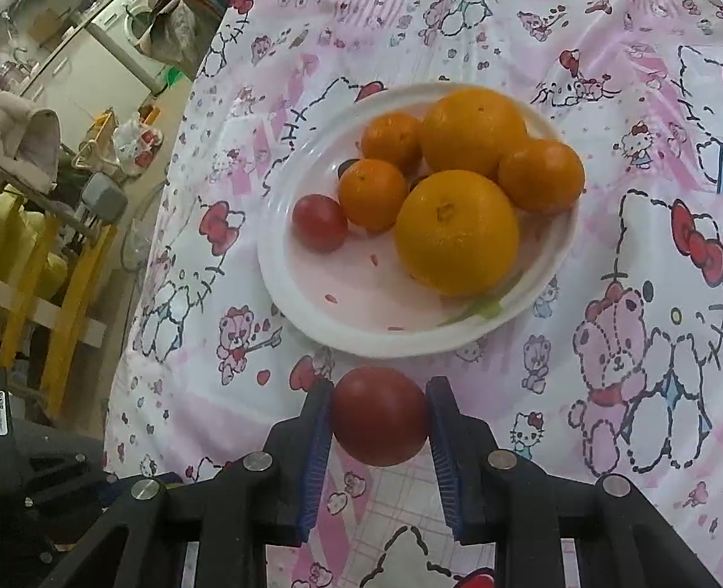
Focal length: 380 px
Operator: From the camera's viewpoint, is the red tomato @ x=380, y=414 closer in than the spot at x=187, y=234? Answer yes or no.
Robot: yes
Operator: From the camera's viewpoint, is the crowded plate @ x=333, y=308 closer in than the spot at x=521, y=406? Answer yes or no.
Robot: no
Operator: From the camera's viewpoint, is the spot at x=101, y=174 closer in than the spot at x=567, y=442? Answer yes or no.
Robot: no
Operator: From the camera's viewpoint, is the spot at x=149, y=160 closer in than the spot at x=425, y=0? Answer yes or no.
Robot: no
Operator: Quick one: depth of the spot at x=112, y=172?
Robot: 164.1 cm.
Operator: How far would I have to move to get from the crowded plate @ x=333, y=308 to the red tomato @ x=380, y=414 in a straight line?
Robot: Around 11.8 cm.
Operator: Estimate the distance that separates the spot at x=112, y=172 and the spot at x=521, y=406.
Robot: Around 214.9 cm.
